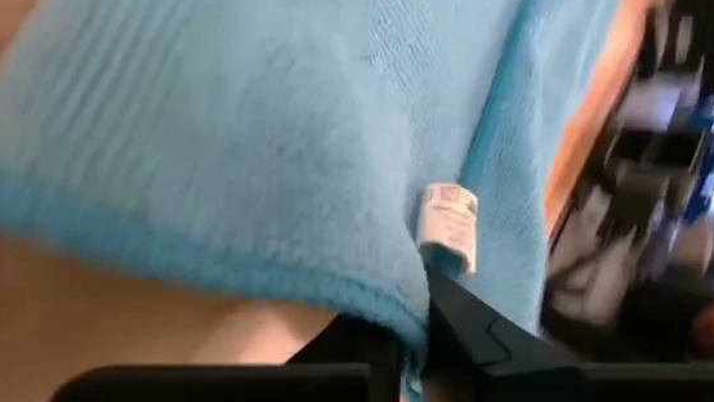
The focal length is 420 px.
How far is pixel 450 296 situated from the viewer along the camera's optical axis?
81 millimetres

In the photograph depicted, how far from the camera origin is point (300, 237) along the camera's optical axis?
0.278ft

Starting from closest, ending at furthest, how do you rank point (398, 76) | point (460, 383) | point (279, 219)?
point (460, 383) < point (279, 219) < point (398, 76)

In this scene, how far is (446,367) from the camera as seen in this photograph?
0.233 ft

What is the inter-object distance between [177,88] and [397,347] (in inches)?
2.41

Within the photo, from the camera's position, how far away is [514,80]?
0.158 metres

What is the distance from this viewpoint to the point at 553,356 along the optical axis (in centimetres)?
5.9

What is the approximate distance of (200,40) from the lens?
0.266 feet

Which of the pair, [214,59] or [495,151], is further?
[495,151]

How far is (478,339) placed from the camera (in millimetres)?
64

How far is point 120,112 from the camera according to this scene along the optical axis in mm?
73

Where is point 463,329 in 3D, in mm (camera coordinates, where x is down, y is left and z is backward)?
(21, -17, -68)

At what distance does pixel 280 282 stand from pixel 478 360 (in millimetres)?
40

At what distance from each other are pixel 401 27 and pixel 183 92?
6.6 centimetres

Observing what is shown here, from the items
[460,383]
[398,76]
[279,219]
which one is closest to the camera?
[460,383]

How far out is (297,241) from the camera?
0.084 metres

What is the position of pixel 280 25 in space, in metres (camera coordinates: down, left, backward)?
(-0.038, 0.016, -0.091)

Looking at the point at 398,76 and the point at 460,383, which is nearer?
the point at 460,383

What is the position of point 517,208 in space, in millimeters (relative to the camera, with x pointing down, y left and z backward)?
(3, -61, -155)

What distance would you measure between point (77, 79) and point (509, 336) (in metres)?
0.081

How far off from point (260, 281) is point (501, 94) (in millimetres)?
119

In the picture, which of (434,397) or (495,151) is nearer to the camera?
(434,397)

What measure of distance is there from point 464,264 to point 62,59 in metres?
0.102
